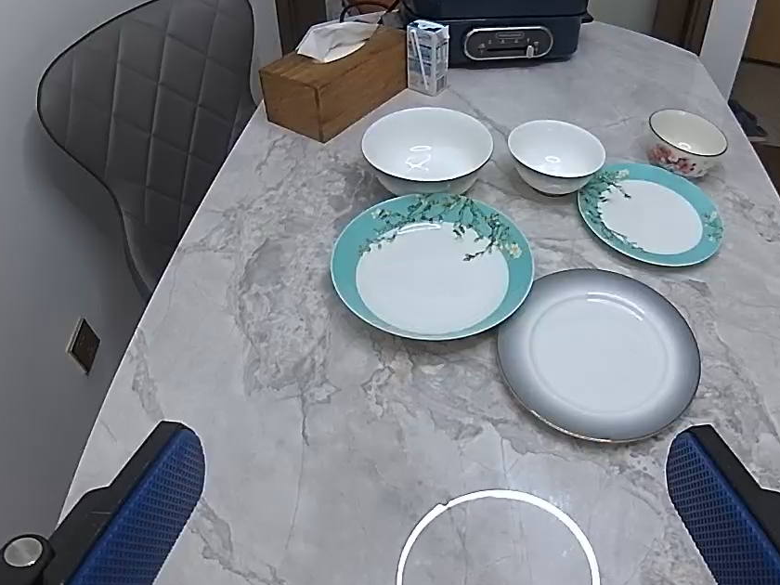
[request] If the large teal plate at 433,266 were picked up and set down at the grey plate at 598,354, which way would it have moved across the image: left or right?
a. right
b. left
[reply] a
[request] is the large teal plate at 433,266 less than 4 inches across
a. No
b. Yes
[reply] a
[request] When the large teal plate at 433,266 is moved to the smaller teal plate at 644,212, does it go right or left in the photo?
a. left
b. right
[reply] b
